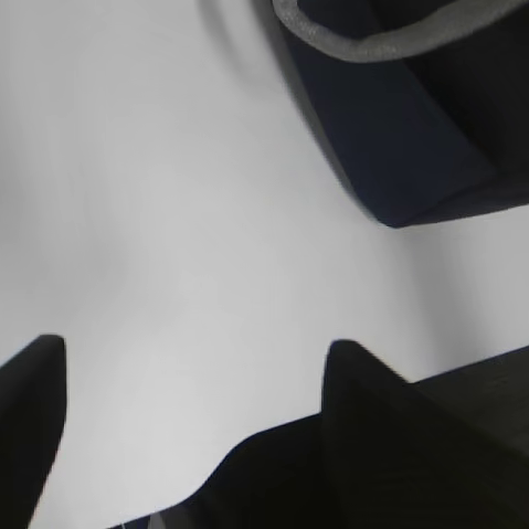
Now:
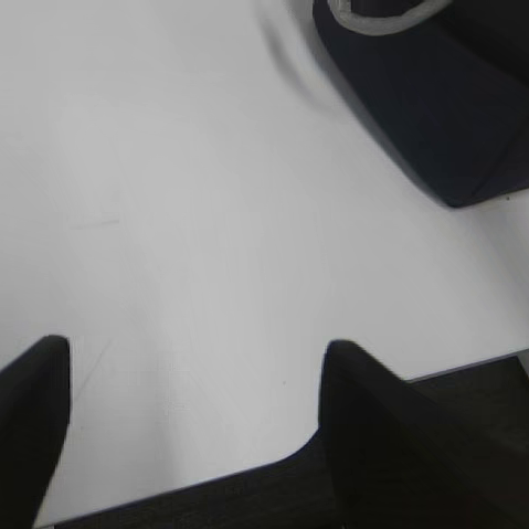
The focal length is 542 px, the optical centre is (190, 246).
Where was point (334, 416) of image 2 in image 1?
on the gripper
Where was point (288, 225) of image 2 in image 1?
[187, 314]
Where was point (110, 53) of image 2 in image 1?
out of view
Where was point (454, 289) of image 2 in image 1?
hidden
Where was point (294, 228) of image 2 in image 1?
[193, 316]
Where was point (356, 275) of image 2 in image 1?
[255, 365]
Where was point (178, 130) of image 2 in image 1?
[57, 191]
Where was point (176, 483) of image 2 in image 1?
out of view
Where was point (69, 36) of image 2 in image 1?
out of view
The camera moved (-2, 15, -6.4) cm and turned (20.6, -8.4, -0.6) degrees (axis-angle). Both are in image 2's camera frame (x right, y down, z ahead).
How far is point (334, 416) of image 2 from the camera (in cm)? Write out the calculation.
In image 1: it moves with the camera, so can't triangulate
Estimated depth: about 11.1 cm
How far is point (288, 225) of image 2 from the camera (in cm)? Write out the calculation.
In image 1: (187, 314)
Lens distortion: small
With the camera's turn undone = (187, 314) rotated by (-20.6, 8.4, 0.6) degrees = (270, 534)
Parallax in y = 534 - 225 = 309 px
Pixels from centre = 534 - 246 = 288 px
Depth = (focal length * move down - pixels from centre * move ahead) / parallax = (542 * 15 - 288 * (-6.4)) / 309 = (8130 - (-1843.2)) / 309 = 9973.2 / 309 = 32.3 cm
